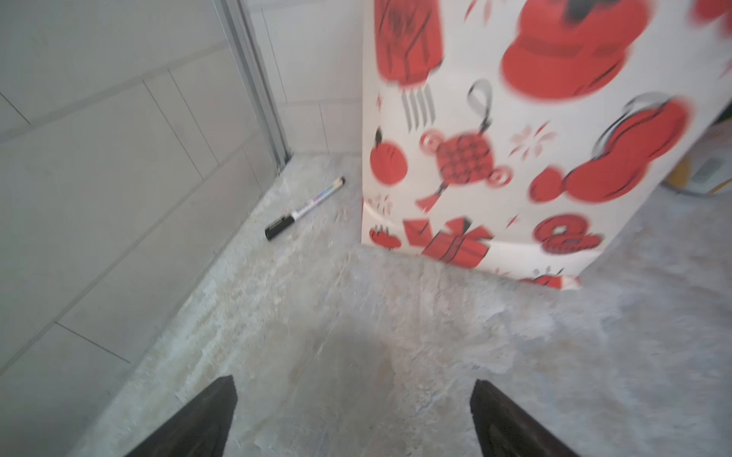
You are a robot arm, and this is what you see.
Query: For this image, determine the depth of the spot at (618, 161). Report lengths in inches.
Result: 6 in
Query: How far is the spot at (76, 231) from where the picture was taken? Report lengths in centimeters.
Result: 23 cm
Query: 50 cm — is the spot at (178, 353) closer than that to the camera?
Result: yep
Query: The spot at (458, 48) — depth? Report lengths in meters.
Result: 0.15 m
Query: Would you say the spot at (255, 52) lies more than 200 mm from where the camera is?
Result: yep
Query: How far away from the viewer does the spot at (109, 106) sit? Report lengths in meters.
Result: 0.24 m
